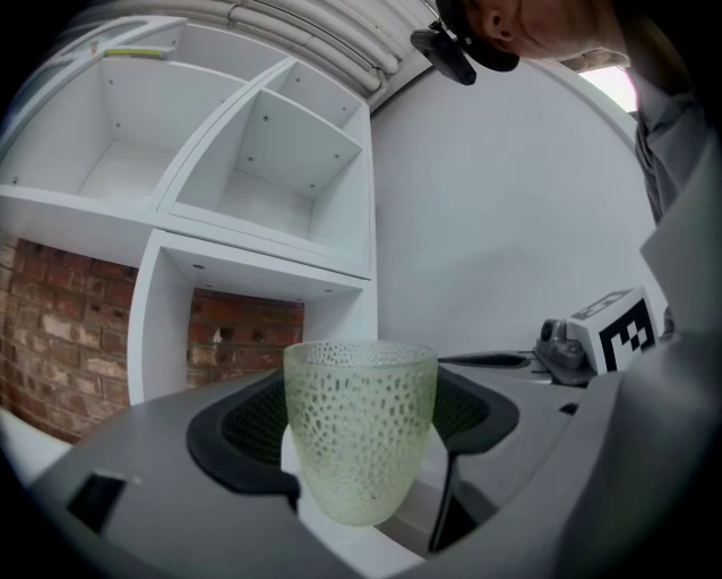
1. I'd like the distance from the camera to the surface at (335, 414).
About 6.9 cm.
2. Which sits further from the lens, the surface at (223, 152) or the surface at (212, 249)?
The surface at (223, 152).
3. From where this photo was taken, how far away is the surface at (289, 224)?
About 44.2 cm.
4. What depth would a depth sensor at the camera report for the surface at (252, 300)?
About 40.4 cm.
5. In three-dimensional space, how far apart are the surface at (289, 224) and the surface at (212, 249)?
About 34.5 cm.
